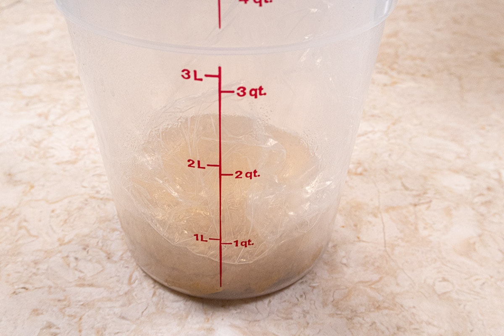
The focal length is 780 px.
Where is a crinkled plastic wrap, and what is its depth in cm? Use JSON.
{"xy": [247, 202], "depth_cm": 56.3}
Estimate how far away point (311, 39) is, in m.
0.501
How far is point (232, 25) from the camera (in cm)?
49.2
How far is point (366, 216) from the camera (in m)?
0.737
